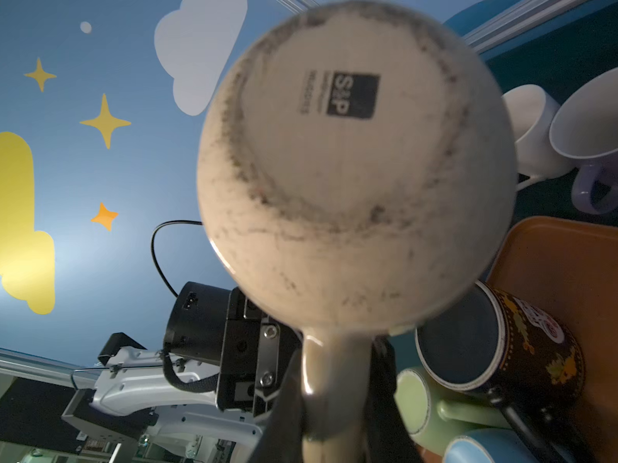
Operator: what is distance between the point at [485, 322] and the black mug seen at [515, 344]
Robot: Around 1.0 inches
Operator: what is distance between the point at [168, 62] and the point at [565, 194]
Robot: Around 29.7 inches
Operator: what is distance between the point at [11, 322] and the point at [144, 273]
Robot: Around 12.5 inches
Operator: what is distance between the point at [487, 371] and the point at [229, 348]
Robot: Around 8.3 inches
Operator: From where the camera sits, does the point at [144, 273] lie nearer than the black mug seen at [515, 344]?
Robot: No
